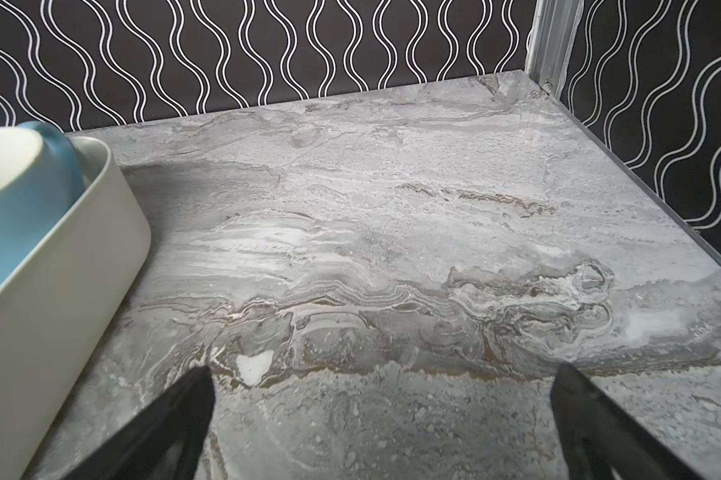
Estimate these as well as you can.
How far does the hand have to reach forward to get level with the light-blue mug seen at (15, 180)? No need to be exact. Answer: 8 centimetres
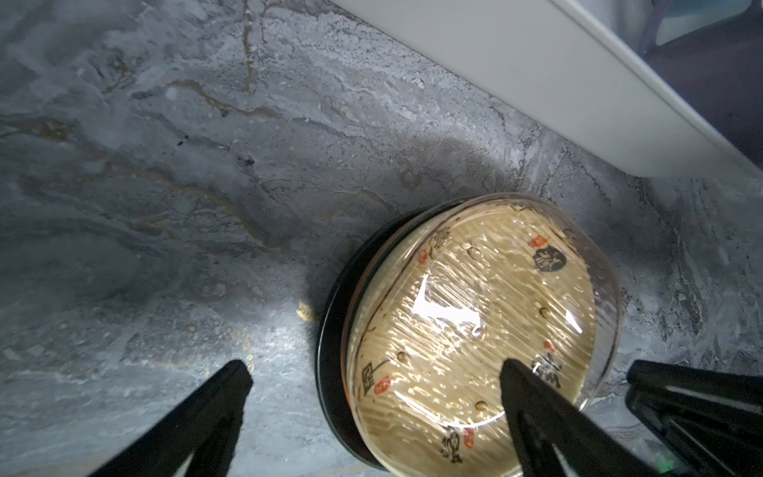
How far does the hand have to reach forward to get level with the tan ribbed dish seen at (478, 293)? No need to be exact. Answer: 6 centimetres
